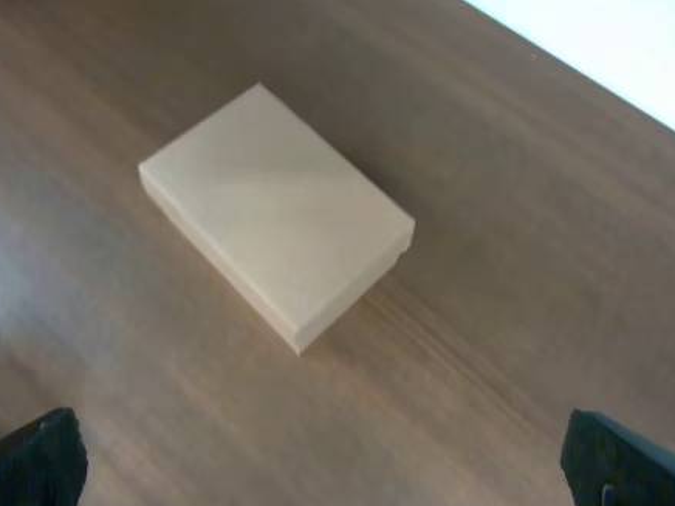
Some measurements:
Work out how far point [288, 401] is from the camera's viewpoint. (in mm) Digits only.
452
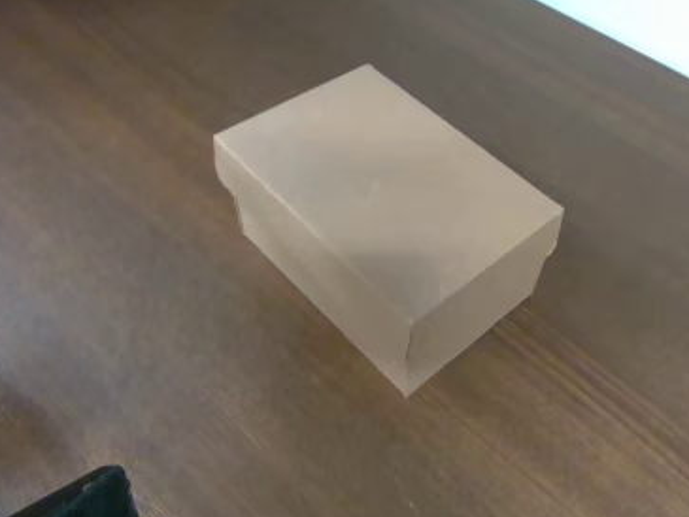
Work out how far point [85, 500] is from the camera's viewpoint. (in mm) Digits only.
86
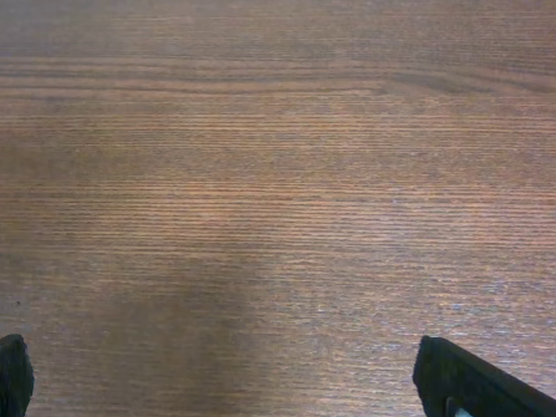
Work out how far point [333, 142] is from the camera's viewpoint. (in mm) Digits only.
229
